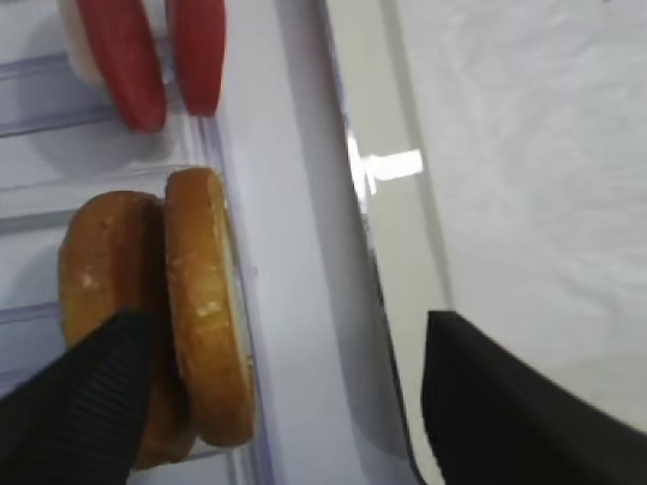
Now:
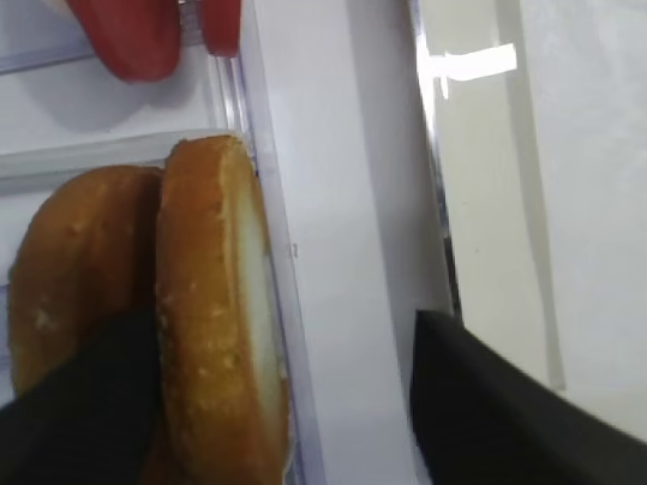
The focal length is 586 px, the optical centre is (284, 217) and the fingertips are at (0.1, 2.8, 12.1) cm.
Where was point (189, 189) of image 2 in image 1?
[188, 192]
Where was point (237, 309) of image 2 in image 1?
[223, 273]
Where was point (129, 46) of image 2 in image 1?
[138, 102]
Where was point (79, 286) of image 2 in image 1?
[112, 259]
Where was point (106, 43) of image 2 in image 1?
[121, 96]
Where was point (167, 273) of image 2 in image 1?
[175, 245]
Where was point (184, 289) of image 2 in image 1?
[187, 255]
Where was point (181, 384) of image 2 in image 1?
[186, 319]
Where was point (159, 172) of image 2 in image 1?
[154, 197]
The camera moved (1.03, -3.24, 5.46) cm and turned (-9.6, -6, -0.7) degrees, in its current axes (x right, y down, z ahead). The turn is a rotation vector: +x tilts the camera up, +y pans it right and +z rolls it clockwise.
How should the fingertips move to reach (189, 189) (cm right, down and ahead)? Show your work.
Match in image 1: (188, 192)
Lens distortion: small
With the camera's turn undone = (188, 192) rotated by (9.6, 6, 0.7) degrees = (250, 92)
Disparity in y = 92 - 189 = -97 px
Pixels from centre = 92 - 217 = -125 px
Depth = (focal length · move down - pixels from centre · move ahead) / disparity = (586 · (-3.24) - (-125) · 5.46) / (-97) = (-1898.64 - (-682.5)) / (-97) = -1216.14 / (-97) = 12.5 cm
Right of the camera = (x - centre x) · depth / focal length = (189 - 284) · 12.5 / 586 = -2.0 cm
Down from the camera = (y - centre y) · depth / focal length = (189 - 217) · 12.5 / 586 = -0.6 cm
From the fingertips = (right, down, depth) - fingertips = (-2.0, -0.6, 12.5) - (0.1, 2.8, 12.1) = (-2.1, -3.4, 0.4) cm
Is that point where the fingertips would close? no
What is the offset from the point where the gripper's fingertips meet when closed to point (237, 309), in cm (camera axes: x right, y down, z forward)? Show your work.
Match in image 1: (223, 273)
Lens distortion: small
With the camera's turn undone = (223, 273) rotated by (9.6, 6, 0.7) degrees = (285, 174)
Disparity in y = 174 - 309 = -135 px
Pixels from centre = 174 - 217 = -43 px
Depth = (focal length · move down - pixels from centre · move ahead) / disparity = (586 · (-3.24) - (-43) · 5.46) / (-135) = (-1898.64 - (-234.78)) / (-135) = -1663.86 / (-135) = 12.3 cm
Right of the camera = (x - centre x) · depth / focal length = (237 - 284) · 12.3 / 586 = -1.0 cm
Down from the camera = (y - centre y) · depth / focal length = (309 - 217) · 12.3 / 586 = 1.9 cm
From the fingertips = (right, down, depth) - fingertips = (-1.0, 1.9, 12.3) - (0.1, 2.8, 12.1) = (-1.1, -0.9, 0.2) cm
Is that point where the fingertips would close? maybe
